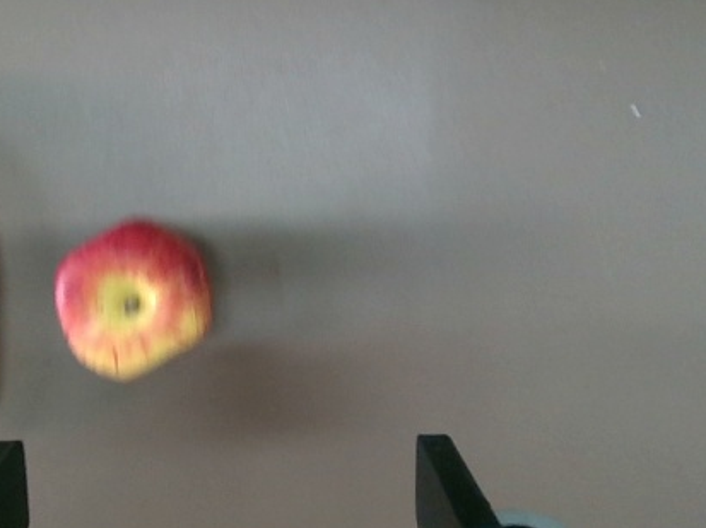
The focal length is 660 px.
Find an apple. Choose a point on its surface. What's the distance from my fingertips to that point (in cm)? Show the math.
Where the fingertips would meet: pixel (225, 452), depth ≈ 16.4 cm
Apple: pixel (134, 298), depth ≈ 28.7 cm
Ahead = object depth - fingertip depth = 28.7 - 16.4 = 12.3 cm
Right of the fingertips ≈ -4.7 cm
Down from the fingertips ≈ -2.1 cm
Straight-line distance = √(ahead² + right² + down²) = √(12.3² + (-4.7)² + (-2.1)²) = 13.3 cm
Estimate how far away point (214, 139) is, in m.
0.339
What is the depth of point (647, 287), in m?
0.345
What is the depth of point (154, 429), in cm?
34.5
